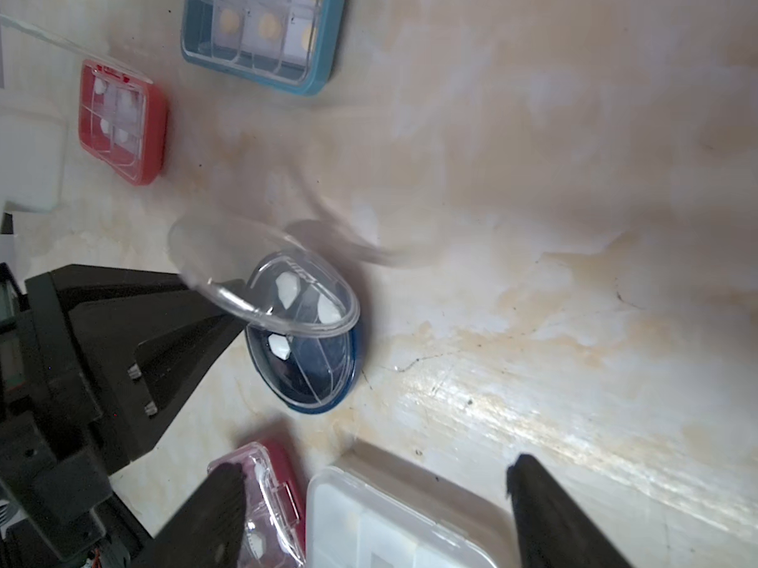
hmm, the red box near (123, 129)... left of my hand or right? Reply in plain English. -> In this image, the red box near (123, 129) sits on the gripper's left.
I need to line up with the blue six-cell box near (266, 8). How far sideways? No need to be exact. Reply in plain English. -> Measured left/right from the fingertips, the blue six-cell box near (266, 8) sits 62mm to the left.
What distance along the pointing axis separates the jaws from the red box near (123, 129)? No need to be exact. Reply in plain English. -> Ignoring sideways offset, the red box near (123, 129) is ahead of the fingertips along the gripper's axis by 258mm.
How far above or below the gripper's pointing line is the blue six-cell box near (266, 8) in the wrist camera image? No need to be exact. Reply in plain English. -> In the tool frame, the blue six-cell box near (266, 8)'s up/down displacement from the approach line is 96mm up.
